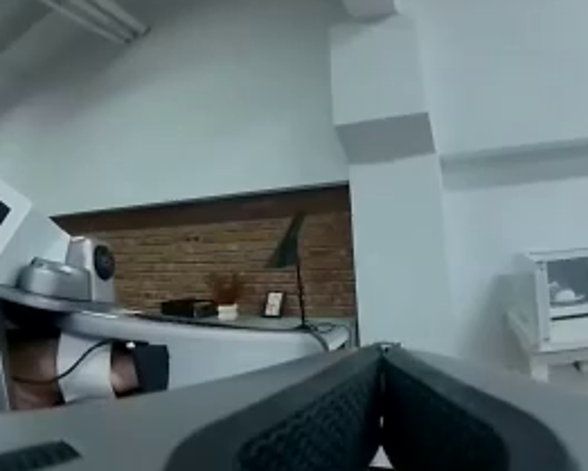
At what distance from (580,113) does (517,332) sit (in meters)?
0.97

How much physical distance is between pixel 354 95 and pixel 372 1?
0.43m

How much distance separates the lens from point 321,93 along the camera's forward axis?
1.66m

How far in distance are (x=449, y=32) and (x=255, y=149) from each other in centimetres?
116.7

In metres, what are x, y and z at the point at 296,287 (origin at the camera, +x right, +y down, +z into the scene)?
(0.008, 0.274, 1.838)

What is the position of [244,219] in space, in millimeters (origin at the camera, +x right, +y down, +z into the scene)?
(-285, -88, 2008)

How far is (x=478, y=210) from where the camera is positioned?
1.39 m

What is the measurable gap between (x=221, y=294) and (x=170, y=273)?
603 millimetres

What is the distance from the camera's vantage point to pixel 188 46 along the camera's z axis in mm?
2144

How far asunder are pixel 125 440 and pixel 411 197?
1.42 m

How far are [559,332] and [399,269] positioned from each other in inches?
26.61

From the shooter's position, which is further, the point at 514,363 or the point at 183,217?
the point at 183,217

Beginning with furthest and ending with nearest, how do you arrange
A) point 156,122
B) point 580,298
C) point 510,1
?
point 156,122, point 510,1, point 580,298

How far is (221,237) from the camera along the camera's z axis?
2.08m

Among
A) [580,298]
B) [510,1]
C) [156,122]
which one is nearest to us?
[580,298]

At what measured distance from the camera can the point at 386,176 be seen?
56.05 inches

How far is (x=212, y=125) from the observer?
1.97 meters

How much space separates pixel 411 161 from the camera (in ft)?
4.50

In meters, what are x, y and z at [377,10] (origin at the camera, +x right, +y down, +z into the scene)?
(0.326, -0.999, 1.277)

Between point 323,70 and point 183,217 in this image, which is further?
point 183,217

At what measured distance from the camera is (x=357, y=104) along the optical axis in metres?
1.34

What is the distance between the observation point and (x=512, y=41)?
1171mm

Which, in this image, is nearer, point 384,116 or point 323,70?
point 384,116
